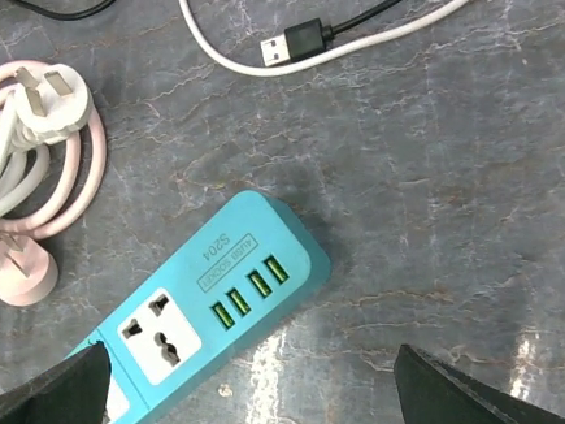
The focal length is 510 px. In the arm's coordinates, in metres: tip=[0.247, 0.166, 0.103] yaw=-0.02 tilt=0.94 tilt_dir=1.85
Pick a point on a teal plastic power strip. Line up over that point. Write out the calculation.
Teal plastic power strip: at (253, 263)
Spot straight below the gripper: (328, 335)
Gap right in the picture ≈ -0.024 m
Gap up in the picture ≈ 0.032 m
Picture right, in the arm's axes = (cos(yaw), sin(yaw)) = (cos(-0.02), sin(-0.02)) = (1.000, -0.020)
Picture up, in the arm's axes = (-sin(yaw), cos(yaw)) = (0.020, 1.000)
Move = gap right × picture right + gap up × picture up = -0.024 × (1.000, -0.020) + 0.032 × (0.020, 1.000) = (-0.023, 0.032) m
New position = tip + move = (0.247, 0.166) + (-0.023, 0.032) = (0.224, 0.198) m
Length of the move = √((-0.023)² + 0.032²) = 0.039 m
Lined up already (within 0.02 m)? 0.039 ≥ 0.02, so no
